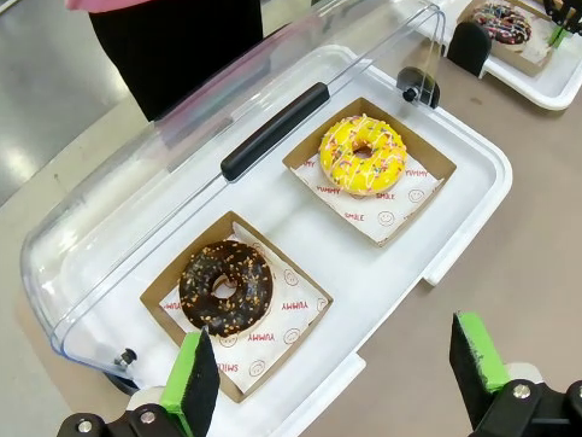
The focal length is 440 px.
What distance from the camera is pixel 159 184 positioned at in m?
0.29

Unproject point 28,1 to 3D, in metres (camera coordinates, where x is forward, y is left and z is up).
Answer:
(2.262, 1.766, 1.388)

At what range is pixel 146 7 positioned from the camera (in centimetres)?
61.8

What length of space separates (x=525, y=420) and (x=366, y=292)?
0.35 metres

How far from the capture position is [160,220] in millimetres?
276

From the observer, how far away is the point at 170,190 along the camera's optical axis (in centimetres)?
28.4

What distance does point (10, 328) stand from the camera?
4.498 ft

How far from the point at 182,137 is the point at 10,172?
1819 mm

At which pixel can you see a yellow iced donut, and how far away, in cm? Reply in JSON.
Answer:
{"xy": [363, 152], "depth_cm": 46.8}

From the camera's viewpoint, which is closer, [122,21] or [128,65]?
[122,21]

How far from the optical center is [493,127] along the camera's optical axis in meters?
0.50

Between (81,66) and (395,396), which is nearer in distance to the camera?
(395,396)

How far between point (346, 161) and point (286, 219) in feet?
0.29

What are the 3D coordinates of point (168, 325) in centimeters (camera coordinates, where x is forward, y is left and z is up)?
(40.8, 12.1, -10.5)

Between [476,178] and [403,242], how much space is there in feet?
0.38

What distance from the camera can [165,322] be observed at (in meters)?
0.41

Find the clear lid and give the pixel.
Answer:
(237, 108)

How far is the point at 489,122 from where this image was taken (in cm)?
50.2
